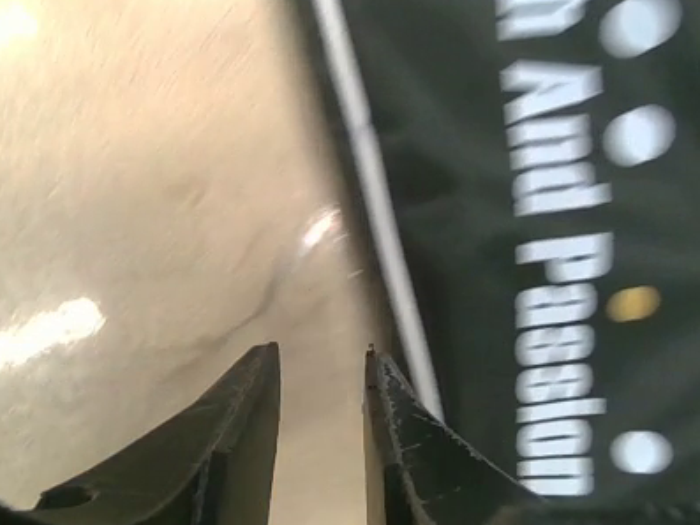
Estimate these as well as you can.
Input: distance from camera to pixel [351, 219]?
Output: approximately 182 millimetres
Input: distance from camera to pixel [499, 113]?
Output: approximately 154 millimetres
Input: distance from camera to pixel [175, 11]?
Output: approximately 161 millimetres
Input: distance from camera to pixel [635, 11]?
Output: approximately 151 millimetres
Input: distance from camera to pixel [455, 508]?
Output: approximately 70 millimetres
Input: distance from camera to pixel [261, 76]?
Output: approximately 169 millimetres
